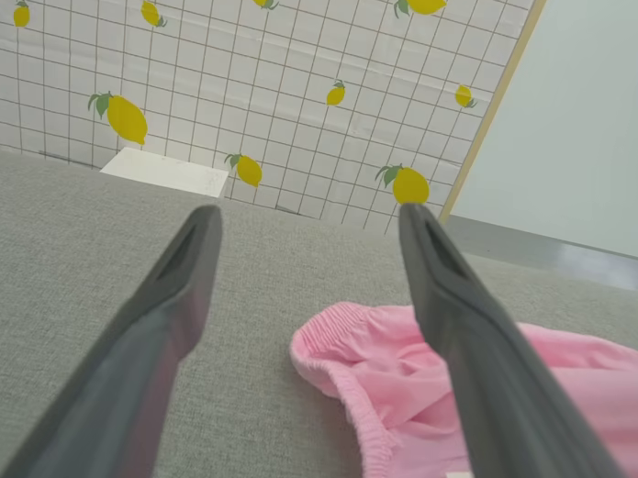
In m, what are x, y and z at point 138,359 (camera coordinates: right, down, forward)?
(-0.028, 0.018, 0.069)

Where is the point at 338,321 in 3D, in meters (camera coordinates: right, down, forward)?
(0.011, 0.046, 0.263)

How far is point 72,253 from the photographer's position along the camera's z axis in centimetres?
28.4

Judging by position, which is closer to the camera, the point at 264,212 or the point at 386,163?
the point at 264,212

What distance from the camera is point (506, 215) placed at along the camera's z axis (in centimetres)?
112.6

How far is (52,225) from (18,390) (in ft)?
0.448

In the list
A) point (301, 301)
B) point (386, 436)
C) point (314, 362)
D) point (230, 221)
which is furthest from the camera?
point (230, 221)

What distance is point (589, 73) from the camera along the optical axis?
0.933 meters

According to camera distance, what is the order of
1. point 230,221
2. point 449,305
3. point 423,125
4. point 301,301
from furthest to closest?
point 423,125 → point 230,221 → point 301,301 → point 449,305

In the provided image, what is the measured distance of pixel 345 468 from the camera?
21.9 cm

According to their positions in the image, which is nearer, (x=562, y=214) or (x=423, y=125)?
(x=423, y=125)

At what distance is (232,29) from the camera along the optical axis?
73.5cm

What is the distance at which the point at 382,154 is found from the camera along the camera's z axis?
0.869 metres

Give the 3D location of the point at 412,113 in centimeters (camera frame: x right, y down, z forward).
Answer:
(17.5, -23.7, 82.4)

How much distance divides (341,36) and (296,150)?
0.231 m

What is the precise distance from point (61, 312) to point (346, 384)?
16.1 centimetres

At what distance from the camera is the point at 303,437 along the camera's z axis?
22.6cm

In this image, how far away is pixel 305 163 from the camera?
88.1cm

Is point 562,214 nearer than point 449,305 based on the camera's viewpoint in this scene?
No

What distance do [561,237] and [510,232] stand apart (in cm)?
12.9

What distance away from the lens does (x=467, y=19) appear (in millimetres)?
736

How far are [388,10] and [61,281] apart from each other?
68.0 centimetres

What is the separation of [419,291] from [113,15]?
32.82 inches
